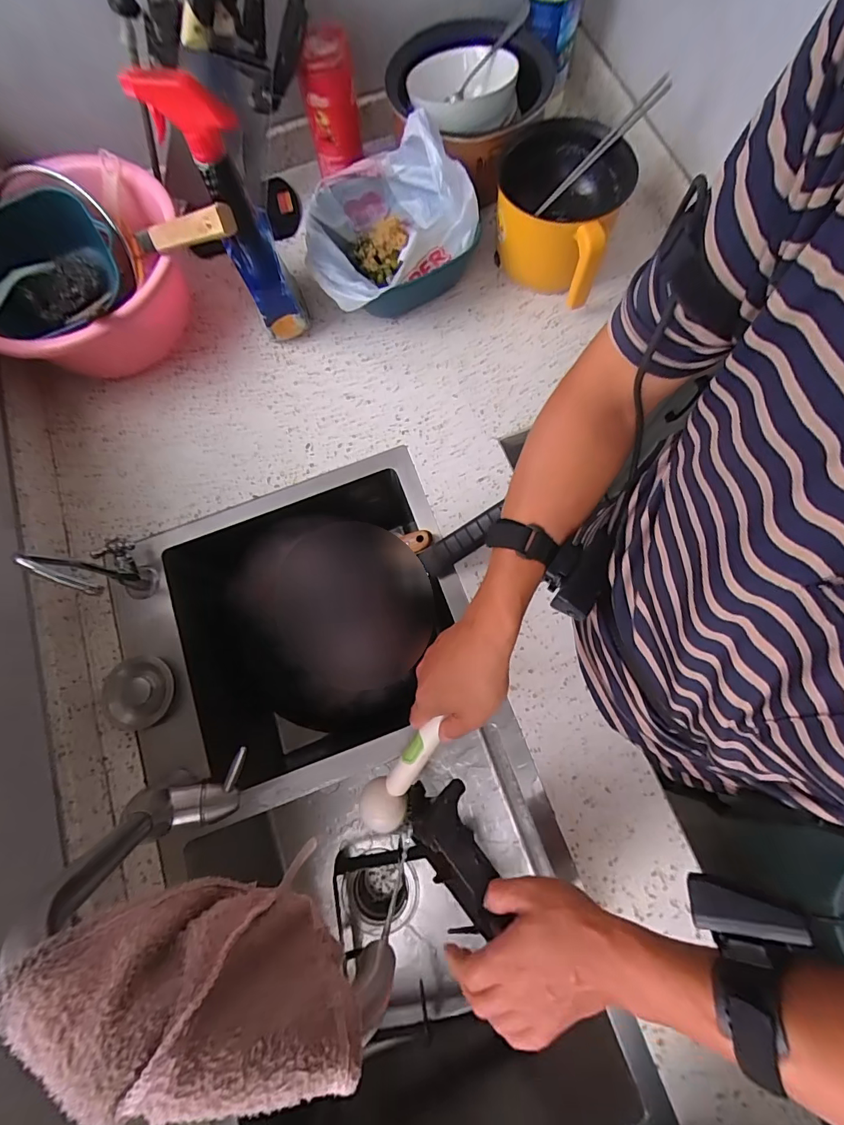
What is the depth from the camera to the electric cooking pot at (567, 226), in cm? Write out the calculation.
Opposite edges: (592, 119), (520, 285)
Physical size across the view ~ 24.6 cm
Size in pixels = sqrt((592 - 520)**2 + (285 - 119)**2) = 181 px
Focal length ~ 440 px
Depth = focal length * physical size / size in pixels = 440 * 24.6 / 181 = 59.8 cm
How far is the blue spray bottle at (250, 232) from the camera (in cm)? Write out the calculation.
Opposite edges: (146, 68), (305, 333)
Physical size across the view ~ 36.2 cm
Size in pixels = sqrt((305 - 146)**2 + (333 - 68)**2) = 309 px
Depth = focal length * physical size / size in pixels = 440 * 36.2 / 309 = 51.5 cm
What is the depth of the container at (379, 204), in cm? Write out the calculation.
Opposite edges: (312, 277), (464, 168)
Physical size across the view ~ 25.2 cm
Size in pixels = sqrt((464 - 312)**2 + (277 - 168)**2) = 187 px
Depth = focal length * physical size / size in pixels = 440 * 25.2 / 187 = 59.3 cm
